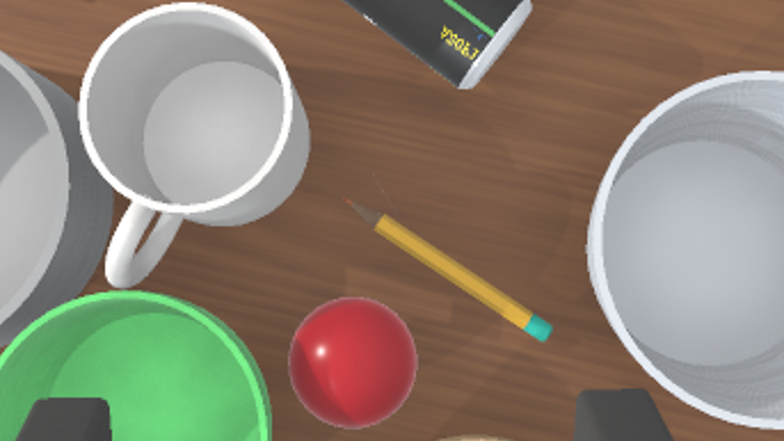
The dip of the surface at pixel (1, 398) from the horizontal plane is 87°.
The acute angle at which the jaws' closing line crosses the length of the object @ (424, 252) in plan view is 34°.
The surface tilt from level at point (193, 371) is 0°.
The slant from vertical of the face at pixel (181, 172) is 90°.
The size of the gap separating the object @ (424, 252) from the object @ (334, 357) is 3.1 cm.
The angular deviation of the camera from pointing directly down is 3°.
